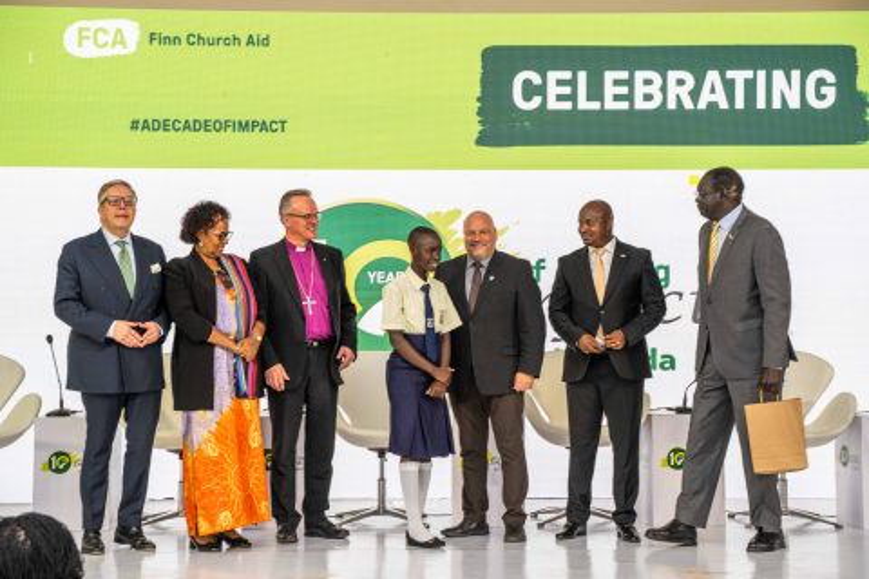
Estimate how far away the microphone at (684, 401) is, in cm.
720.7
